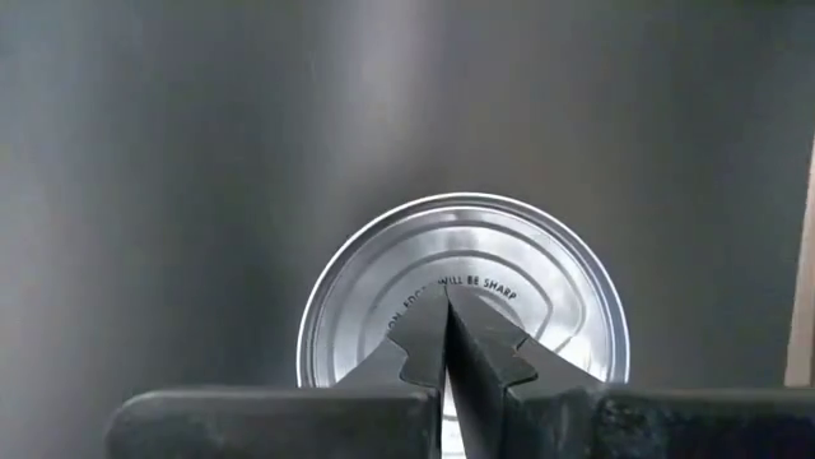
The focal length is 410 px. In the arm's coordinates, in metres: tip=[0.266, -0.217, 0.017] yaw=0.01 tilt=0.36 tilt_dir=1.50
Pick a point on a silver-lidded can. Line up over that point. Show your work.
Silver-lidded can: at (431, 233)
Going straight down, the gripper lands at: (439, 293)
Gap right in the image: about -0.003 m
Gap up in the image: about 0.019 m
Image right, in the arm's axes = (cos(yaw), sin(yaw)) = (cos(0.01), sin(0.01)) = (1.000, 0.010)
Image up, in the arm's axes = (-sin(yaw), cos(yaw)) = (-0.010, 1.000)
Move = gap right * image right + gap up * image up = -0.003 * (1.000, 0.010) + 0.019 * (-0.010, 1.000) = (-0.003, 0.019) m
Goal = tip + move = (0.266, -0.217) + (-0.003, 0.019) = (0.263, -0.198) m
Length of the move = sqrt((-0.003)^2 + 0.019^2) = 0.019 m
Lined up to begin with (within 0.02 m)? 0.019 < 0.02, so yes
